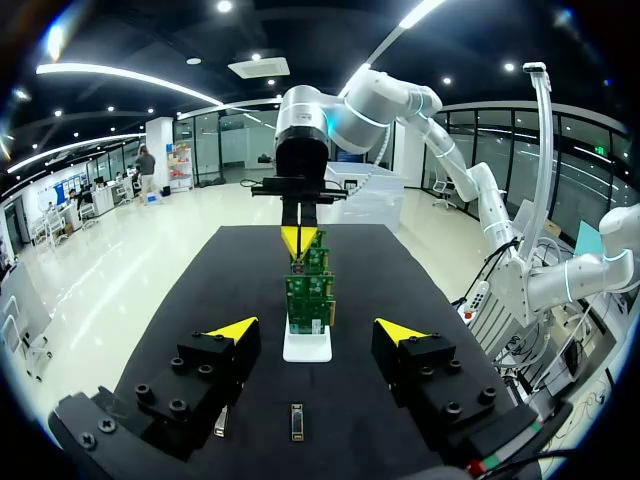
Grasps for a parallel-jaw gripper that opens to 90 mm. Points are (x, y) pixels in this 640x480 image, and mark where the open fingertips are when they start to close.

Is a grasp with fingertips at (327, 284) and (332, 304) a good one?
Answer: Yes

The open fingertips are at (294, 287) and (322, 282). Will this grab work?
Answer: No

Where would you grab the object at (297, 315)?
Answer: [[284, 263], [306, 258]]

